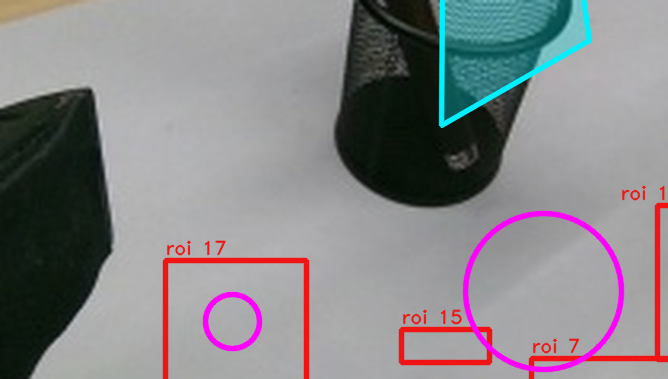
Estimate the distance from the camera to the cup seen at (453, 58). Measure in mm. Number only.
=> 246
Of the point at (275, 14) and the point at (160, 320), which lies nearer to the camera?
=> point at (160, 320)
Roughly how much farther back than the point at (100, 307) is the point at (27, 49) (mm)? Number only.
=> 84
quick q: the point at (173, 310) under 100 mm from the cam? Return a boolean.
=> false
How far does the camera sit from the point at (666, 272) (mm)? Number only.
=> 304
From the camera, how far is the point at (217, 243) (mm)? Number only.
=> 297
